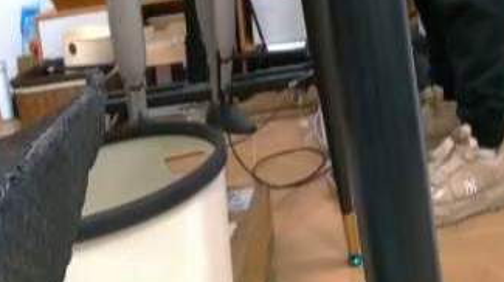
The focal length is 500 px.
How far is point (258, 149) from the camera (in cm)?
173.2
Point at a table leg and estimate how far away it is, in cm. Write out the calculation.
Position in the image: (382, 45)
Opposite edges: (341, 78), (412, 68)
Size in pixels = √((412 - 341)² + (78 - 68)²) = 72 px
Physical size ≈ 4.6 cm
Depth = focal length · physical size / size in pixels = 500 · 4.6 / 72 = 31.9 cm
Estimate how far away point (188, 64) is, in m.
2.00
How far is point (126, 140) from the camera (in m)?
0.56
